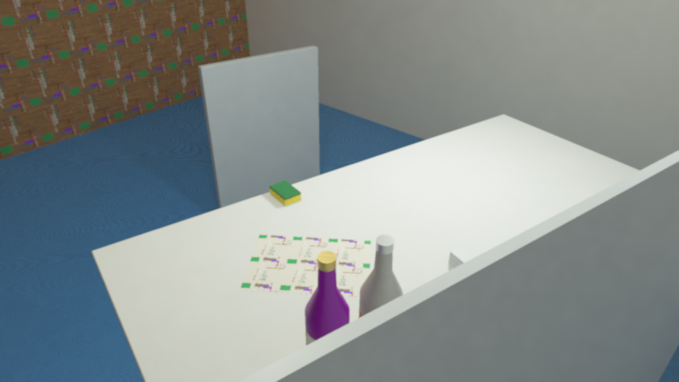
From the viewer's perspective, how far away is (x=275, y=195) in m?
1.443

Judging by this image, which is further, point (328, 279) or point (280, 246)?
point (280, 246)

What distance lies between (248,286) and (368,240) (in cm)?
33.6

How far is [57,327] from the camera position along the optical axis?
225.2 centimetres

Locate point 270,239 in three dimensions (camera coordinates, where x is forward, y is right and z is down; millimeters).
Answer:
(1283, -180, 128)

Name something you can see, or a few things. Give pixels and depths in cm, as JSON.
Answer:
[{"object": "sponge", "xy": [285, 193], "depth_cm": 142.2}]

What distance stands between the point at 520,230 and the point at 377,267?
2.210 feet

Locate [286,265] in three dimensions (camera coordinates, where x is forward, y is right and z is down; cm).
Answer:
(119.7, -13.1, 18.3)

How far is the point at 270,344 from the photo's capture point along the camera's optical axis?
0.992 m

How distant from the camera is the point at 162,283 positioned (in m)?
1.141

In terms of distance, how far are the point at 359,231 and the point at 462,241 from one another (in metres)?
0.273

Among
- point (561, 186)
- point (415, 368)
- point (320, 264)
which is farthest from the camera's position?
point (561, 186)

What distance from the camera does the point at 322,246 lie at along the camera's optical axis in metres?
1.261

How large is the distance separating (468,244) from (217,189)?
1894mm

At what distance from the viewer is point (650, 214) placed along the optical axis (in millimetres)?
880

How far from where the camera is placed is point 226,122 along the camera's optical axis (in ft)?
8.708

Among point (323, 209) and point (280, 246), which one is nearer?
point (280, 246)

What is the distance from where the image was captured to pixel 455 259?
118.1 cm
